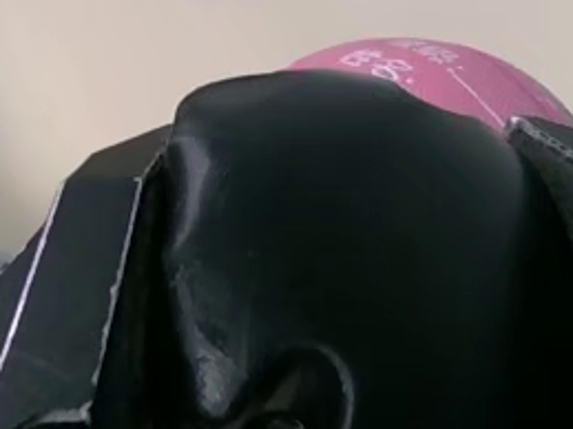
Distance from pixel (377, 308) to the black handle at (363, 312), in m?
0.001
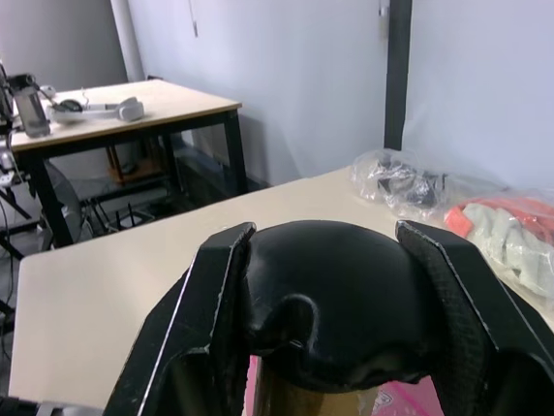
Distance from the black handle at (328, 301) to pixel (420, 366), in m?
0.020
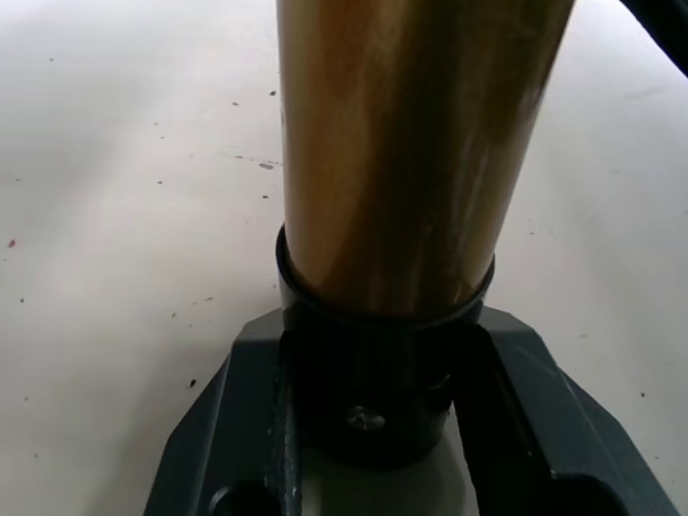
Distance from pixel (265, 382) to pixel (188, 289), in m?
0.058
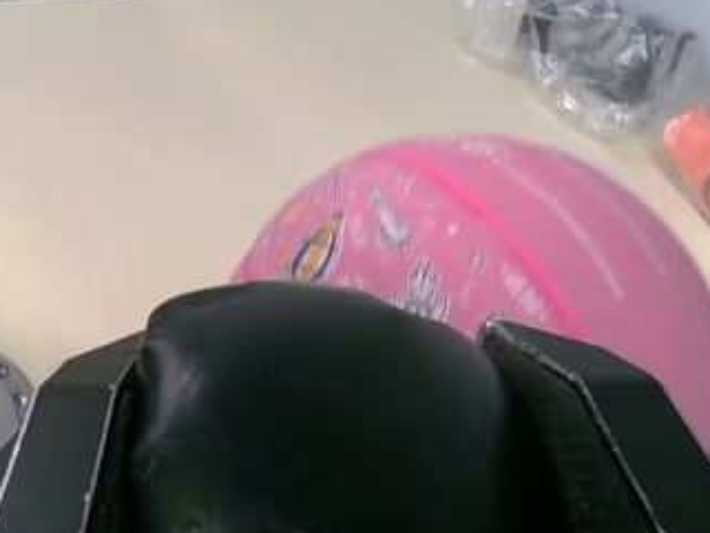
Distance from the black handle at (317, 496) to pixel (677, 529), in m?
0.026
